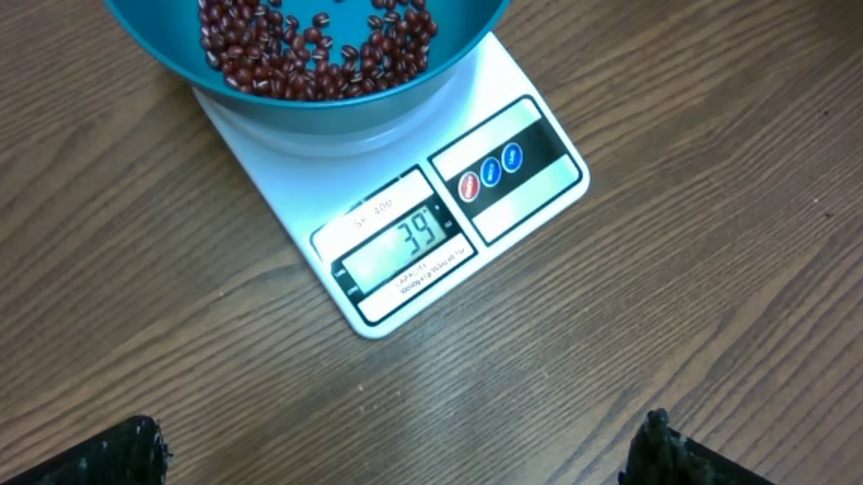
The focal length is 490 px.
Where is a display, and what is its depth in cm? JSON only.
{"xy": [396, 247], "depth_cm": 24.6}
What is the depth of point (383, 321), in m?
0.24
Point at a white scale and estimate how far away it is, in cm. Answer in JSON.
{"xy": [404, 201], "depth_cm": 24.7}
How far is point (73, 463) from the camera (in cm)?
7.1
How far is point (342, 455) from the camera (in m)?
0.25
